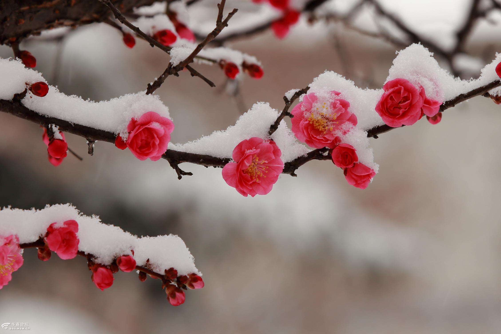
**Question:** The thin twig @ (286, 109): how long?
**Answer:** It comes to about 2.4 cm.

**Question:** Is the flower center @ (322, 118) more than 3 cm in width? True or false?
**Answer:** false

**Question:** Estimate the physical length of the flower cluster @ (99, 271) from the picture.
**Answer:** close to 8.9 cm

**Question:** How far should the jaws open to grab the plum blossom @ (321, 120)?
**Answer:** I'd say 2.5 cm.

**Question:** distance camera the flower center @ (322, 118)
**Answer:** About 15.0 cm from the camera.

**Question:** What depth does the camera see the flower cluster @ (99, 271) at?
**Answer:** About 16.1 cm from the camera.

